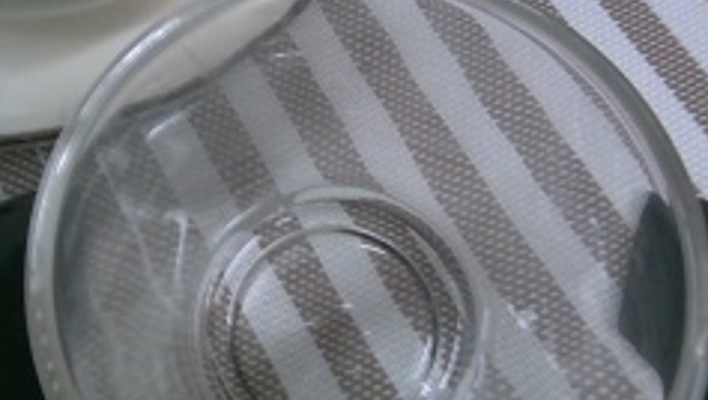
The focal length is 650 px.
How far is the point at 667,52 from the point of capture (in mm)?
181

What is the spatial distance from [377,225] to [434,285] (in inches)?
0.74

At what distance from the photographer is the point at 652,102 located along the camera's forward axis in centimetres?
17.7

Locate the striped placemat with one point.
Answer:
(592, 37)

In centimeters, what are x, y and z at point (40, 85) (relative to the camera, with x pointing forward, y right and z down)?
(15.4, -7.8, -2.9)

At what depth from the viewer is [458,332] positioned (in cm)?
14.6

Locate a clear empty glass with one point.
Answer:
(365,291)

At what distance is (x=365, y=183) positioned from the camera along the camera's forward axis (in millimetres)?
149

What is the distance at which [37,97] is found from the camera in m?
0.152

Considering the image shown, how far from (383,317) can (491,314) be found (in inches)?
0.94

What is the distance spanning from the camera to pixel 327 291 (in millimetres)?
150

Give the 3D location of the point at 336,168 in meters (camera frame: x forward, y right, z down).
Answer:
(0.147, -0.004, -0.007)

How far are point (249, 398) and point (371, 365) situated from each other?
0.028 meters

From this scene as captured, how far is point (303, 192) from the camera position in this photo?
0.150 meters

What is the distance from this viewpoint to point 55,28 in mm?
161
